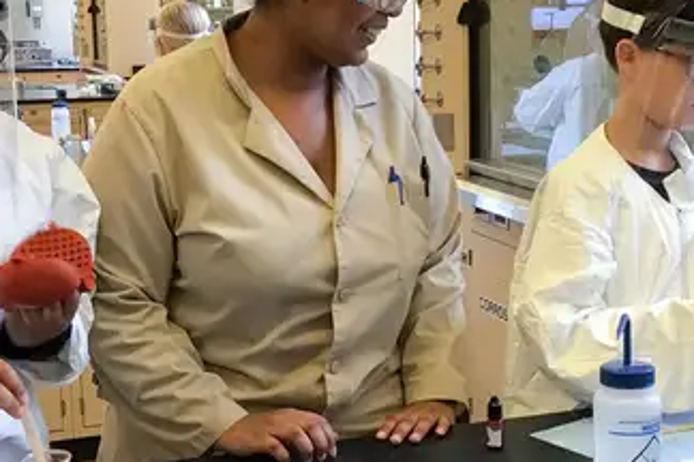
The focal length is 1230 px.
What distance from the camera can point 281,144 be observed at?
1597mm

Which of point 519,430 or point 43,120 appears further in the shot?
point 43,120

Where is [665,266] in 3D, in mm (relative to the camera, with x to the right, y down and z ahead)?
(423, 47, 1630)

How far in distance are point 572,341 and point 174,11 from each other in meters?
3.54

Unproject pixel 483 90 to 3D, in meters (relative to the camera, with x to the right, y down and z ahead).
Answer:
(0.36, -0.37, 3.25)

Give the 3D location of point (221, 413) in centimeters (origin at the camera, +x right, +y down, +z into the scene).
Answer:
(-15, 22, 151)

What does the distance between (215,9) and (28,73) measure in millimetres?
2036

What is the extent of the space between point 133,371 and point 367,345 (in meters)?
0.31

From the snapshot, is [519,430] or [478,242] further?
[478,242]

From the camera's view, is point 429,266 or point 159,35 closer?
point 429,266

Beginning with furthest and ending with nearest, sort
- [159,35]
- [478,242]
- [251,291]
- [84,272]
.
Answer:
[159,35], [478,242], [251,291], [84,272]

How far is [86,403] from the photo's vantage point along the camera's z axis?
3.62 meters

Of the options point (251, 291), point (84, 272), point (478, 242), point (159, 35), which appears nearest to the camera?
point (84, 272)

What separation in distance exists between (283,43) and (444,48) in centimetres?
170

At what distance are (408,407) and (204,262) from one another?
34 centimetres

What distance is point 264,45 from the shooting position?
5.37ft

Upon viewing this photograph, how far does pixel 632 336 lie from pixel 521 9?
5.82 ft

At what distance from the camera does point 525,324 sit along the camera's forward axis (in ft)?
5.10

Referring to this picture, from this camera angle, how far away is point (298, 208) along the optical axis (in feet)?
5.25

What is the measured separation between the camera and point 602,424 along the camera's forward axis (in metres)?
1.20

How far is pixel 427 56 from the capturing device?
3.34 meters

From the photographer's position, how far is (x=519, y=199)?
290 cm

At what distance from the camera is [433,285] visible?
1722 millimetres
